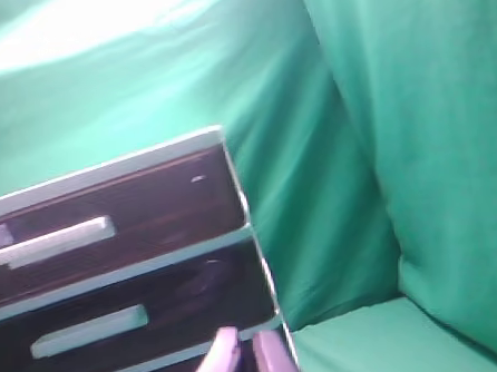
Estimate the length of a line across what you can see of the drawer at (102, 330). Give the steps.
Actual size ~ 7.6 cm
Opposite edges: (90, 292), (115, 368)
Apparent size = sqrt((115 - 90)**2 + (368 - 292)**2) = 80 px
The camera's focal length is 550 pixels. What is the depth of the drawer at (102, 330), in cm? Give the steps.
Depth = focal length * actual size / apparent size = 550 * 7.6 / 80 = 52.2 cm
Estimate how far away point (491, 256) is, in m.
0.460
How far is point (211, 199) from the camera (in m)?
0.491
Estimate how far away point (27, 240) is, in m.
0.492
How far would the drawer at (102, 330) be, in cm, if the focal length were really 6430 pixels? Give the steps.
Depth = focal length * actual size / apparent size = 6430 * 7.6 / 80 = 610.9 cm
